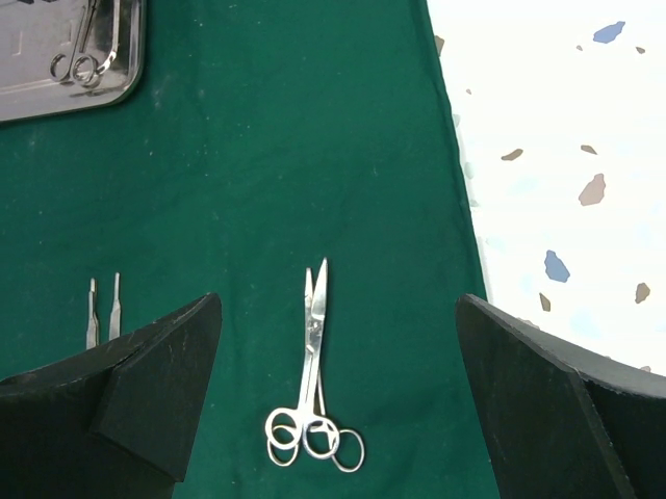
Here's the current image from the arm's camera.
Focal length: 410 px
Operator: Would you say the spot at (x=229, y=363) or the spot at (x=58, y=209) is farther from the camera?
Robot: The spot at (x=58, y=209).
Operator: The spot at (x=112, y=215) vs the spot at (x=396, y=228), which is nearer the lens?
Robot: The spot at (x=396, y=228).
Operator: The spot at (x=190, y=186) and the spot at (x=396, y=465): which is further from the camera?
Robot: The spot at (x=190, y=186).
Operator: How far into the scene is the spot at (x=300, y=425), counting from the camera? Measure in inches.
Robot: About 11.3in.
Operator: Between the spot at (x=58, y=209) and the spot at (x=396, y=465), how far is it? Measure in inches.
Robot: About 13.9in.
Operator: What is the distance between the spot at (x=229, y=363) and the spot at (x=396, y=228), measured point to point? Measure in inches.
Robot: About 6.3in.
